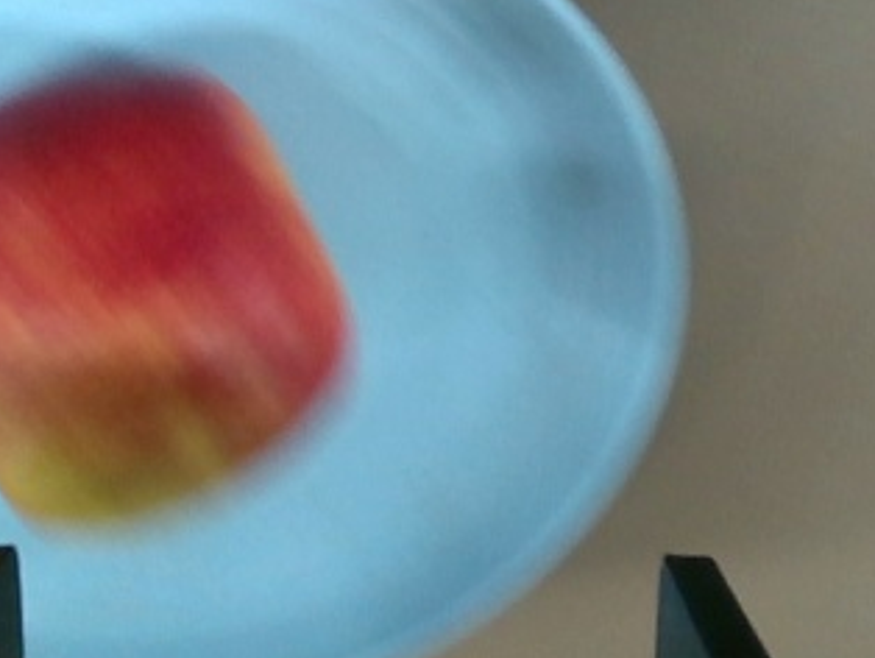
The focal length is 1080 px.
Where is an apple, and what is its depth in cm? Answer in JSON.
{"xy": [112, 280], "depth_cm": 19.4}
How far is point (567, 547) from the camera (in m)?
0.296
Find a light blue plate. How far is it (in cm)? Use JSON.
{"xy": [466, 135], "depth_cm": 22.1}
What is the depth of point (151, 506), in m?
0.215
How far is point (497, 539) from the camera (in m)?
0.258
